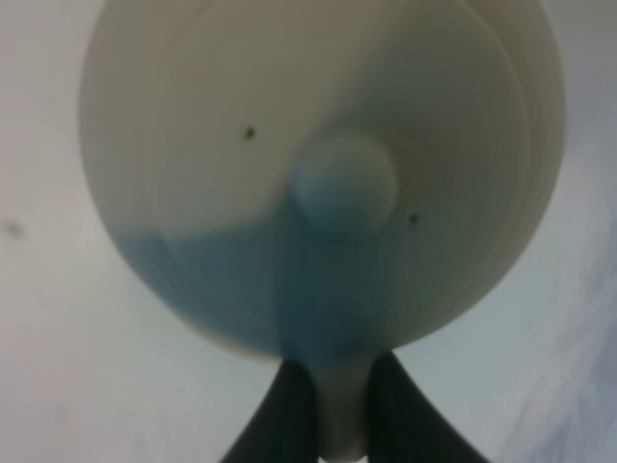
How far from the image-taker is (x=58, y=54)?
16.2 centimetres

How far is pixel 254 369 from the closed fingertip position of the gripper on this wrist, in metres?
0.087

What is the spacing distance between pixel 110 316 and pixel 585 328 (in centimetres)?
16.2

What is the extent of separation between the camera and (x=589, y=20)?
167 mm

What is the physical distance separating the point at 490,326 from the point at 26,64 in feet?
0.547

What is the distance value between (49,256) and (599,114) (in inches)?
6.86

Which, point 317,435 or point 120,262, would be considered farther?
point 120,262

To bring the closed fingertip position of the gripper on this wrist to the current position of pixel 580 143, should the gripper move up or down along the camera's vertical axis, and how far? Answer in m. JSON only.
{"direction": "up", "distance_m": 0.059}

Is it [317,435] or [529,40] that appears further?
[529,40]

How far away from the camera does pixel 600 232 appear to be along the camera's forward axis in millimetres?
192

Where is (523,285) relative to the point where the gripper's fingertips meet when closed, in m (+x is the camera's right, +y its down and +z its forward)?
(0.069, -0.013, 0.078)

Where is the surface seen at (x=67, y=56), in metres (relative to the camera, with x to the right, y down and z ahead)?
(-0.066, -0.049, 0.162)

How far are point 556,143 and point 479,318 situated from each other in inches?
2.50

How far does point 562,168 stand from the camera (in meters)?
0.183

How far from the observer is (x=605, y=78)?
173 mm

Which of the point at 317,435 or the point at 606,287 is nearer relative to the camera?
the point at 317,435

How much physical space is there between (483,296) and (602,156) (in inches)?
2.23

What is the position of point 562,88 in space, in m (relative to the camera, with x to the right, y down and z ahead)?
(0.075, -0.043, 0.173)

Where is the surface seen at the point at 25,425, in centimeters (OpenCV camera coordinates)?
(-9.8, 6.7, 20.5)

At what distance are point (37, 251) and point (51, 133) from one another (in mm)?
38

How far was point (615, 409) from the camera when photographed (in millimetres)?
217

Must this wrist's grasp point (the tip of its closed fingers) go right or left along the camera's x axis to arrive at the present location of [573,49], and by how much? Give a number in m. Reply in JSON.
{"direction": "right", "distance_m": 0.072}

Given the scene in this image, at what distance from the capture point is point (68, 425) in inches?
8.11

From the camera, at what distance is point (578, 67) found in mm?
171

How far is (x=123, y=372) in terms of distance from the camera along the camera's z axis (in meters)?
0.200
